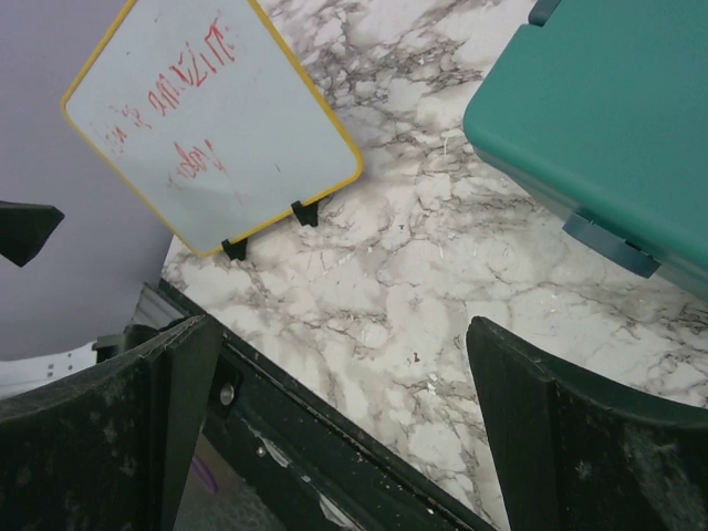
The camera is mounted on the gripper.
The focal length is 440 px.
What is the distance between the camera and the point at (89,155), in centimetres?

72.4 centimetres

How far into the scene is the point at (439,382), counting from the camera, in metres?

0.398 metres

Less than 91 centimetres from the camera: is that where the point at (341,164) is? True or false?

True

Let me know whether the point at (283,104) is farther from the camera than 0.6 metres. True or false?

False

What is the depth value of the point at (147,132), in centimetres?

55.1 centimetres

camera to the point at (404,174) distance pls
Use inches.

18.7 inches

